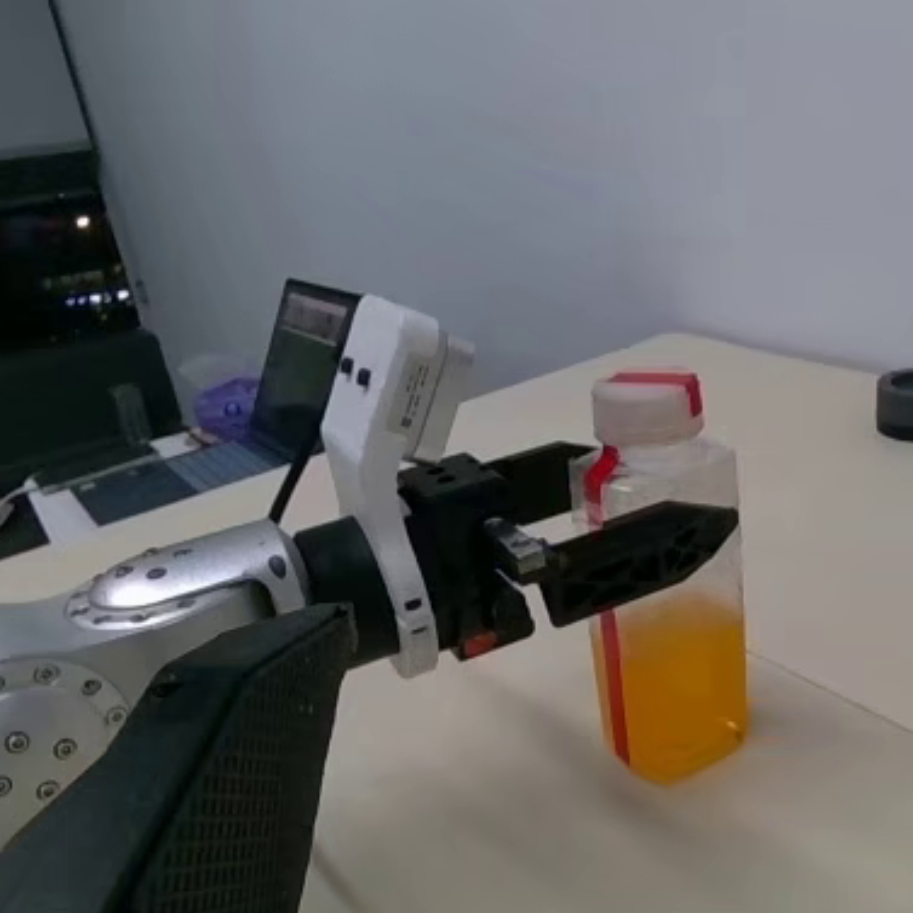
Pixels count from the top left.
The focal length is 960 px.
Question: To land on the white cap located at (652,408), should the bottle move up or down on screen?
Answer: Up

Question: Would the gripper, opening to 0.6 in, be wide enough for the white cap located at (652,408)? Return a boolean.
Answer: False

